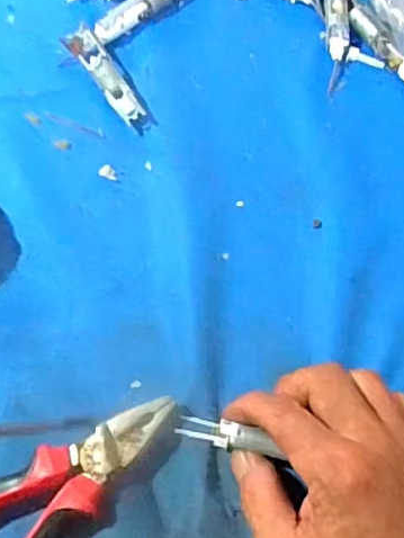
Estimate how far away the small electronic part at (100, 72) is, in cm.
48.2
